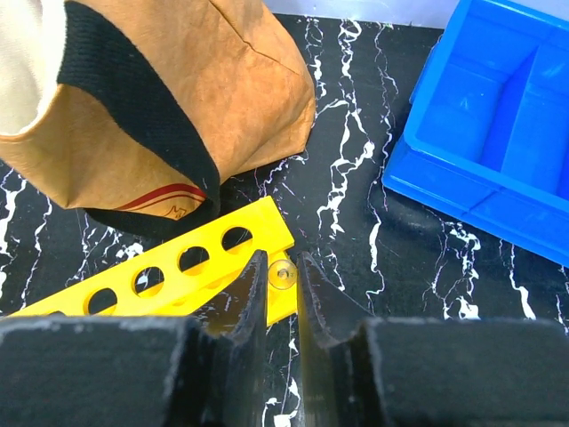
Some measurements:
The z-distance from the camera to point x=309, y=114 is 0.356 m.
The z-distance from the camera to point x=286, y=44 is 0.318 m.
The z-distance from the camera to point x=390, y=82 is 0.401 m.
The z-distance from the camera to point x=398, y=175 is 0.329 m.
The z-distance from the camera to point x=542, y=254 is 0.330 m.
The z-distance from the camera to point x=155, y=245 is 0.325 m.
